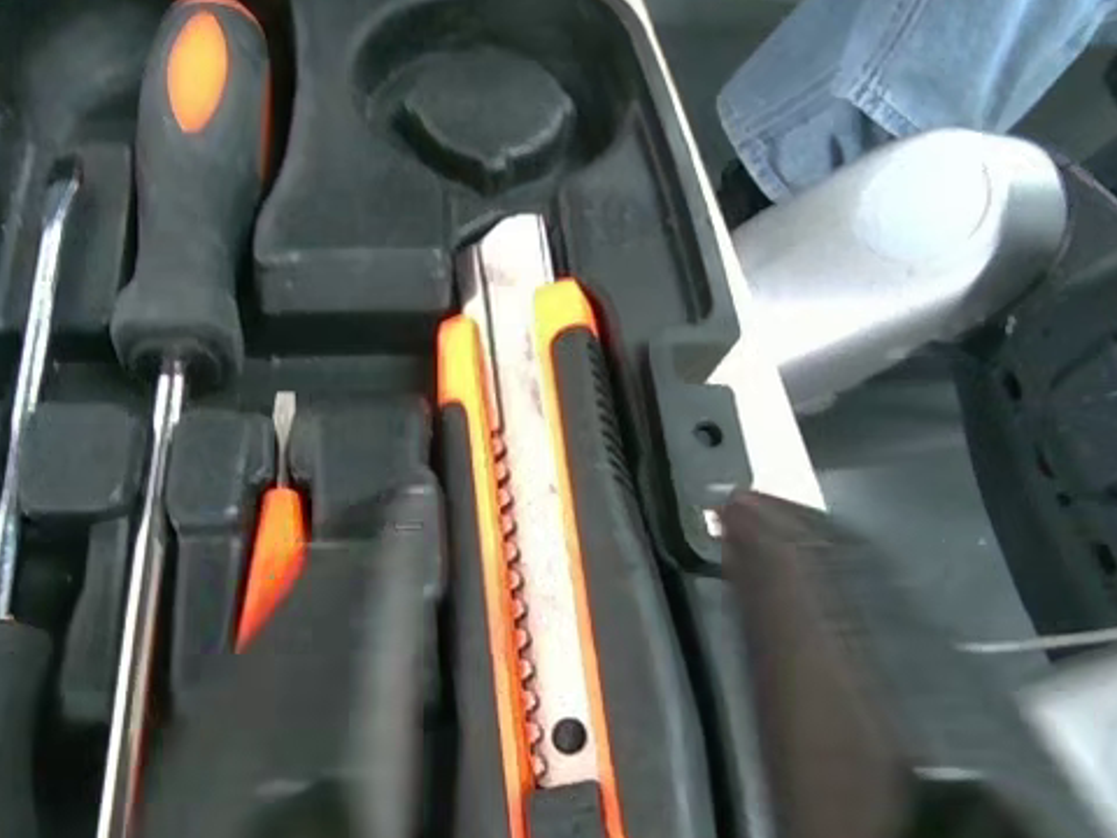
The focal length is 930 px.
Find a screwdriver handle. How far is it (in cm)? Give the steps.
Pixel: (205, 89)
Opposite edges: (139, 179), (259, 194)
Size in the image = sqrt((259 - 139)^2 + (194 - 179)^2) = 121 px
Actual size ≈ 2.1 cm
Depth = focal length * actual size / size in the image = 930 * 2.1 / 121 = 16.1 cm
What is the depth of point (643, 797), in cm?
12.5
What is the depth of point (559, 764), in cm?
13.4
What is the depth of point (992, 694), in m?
0.073
